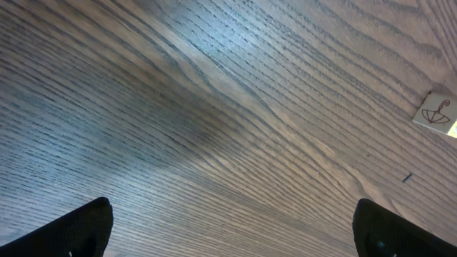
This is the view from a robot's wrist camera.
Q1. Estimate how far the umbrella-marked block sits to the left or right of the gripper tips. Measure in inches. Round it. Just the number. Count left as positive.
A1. -7

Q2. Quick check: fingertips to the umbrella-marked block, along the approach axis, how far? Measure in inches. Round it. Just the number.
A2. 4

